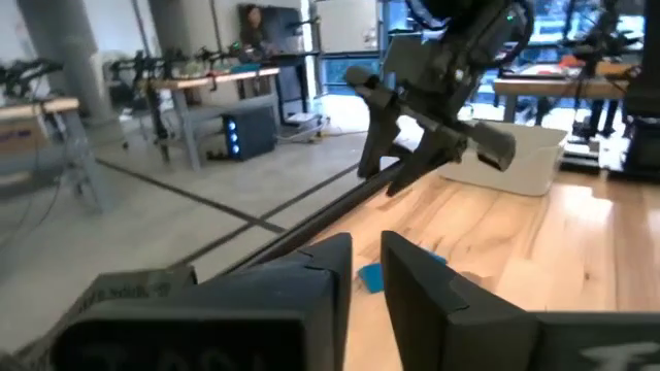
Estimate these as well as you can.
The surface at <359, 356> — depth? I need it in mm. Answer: Somewhere near 277 mm.
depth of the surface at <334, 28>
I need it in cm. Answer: About 454.8 cm.
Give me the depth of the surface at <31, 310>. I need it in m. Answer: Close to 1.588 m.
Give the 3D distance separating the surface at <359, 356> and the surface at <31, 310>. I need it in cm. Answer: Just about 201.9 cm.
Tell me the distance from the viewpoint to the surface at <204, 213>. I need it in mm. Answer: The surface at <204, 213> sits about 2446 mm away.
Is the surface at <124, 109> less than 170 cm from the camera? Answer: no
